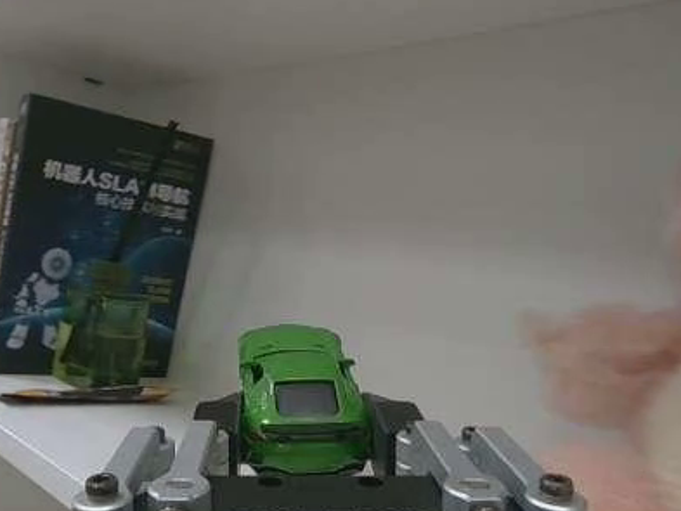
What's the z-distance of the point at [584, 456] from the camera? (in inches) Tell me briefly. From where the picture was taken, the point at [584, 456] is about 11.0in away.
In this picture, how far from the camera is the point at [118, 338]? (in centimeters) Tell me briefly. The distance between the lens and the point at [118, 338] is 57.4cm.
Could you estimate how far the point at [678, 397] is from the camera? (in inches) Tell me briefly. The estimated depth of the point at [678, 397] from the camera is 11.3in.
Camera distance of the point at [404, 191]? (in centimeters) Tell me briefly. The z-distance from the camera to the point at [404, 191] is 53.8cm.
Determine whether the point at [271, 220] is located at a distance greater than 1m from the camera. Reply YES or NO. NO
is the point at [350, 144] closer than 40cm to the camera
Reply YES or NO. NO
